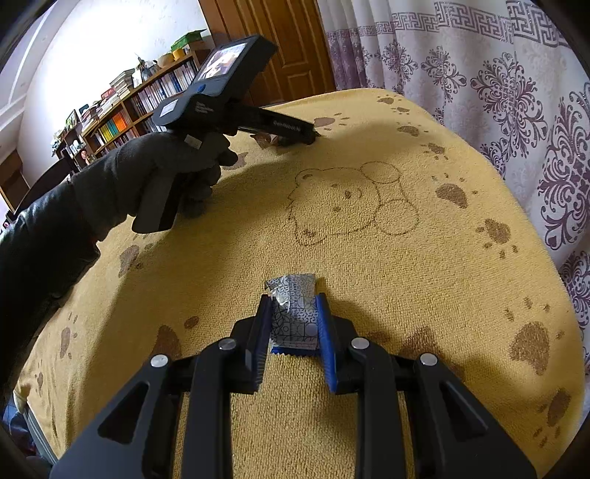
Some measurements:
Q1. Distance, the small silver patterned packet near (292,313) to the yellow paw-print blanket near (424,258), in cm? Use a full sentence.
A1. The segment joining the small silver patterned packet near (292,313) and the yellow paw-print blanket near (424,258) has a length of 8.9 centimetres.

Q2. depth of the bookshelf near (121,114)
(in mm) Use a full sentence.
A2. The bookshelf near (121,114) appears at a camera distance of 1361 millimetres.

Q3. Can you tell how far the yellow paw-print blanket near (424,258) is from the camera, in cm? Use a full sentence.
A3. From where the picture was taken, the yellow paw-print blanket near (424,258) is about 12.7 centimetres away.

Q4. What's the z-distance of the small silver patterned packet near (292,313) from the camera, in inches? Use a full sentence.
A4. From the viewpoint of this photo, the small silver patterned packet near (292,313) is 4.2 inches away.

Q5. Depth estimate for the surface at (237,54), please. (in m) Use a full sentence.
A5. Seen from the camera, the surface at (237,54) lies at a depth of 0.147 metres.

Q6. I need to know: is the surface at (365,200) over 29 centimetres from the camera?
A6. no

